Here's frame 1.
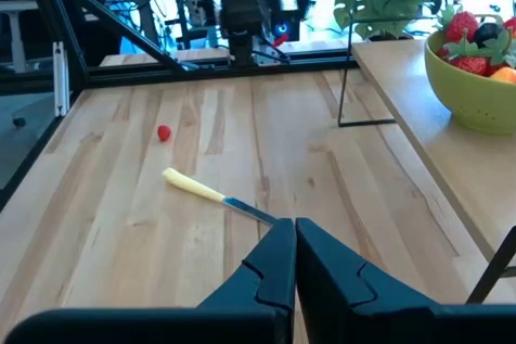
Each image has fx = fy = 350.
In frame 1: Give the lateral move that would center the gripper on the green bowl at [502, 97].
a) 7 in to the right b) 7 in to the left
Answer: a
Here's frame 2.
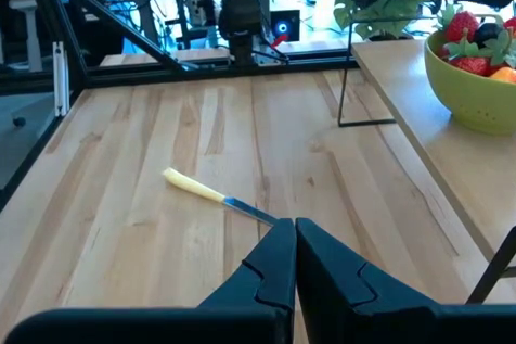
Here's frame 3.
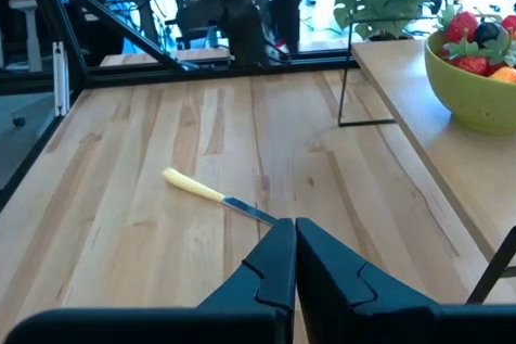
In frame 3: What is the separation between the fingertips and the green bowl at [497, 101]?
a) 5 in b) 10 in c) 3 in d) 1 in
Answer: b
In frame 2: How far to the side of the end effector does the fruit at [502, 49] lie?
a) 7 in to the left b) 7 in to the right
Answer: b
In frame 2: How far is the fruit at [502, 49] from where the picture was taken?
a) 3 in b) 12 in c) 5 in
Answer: b
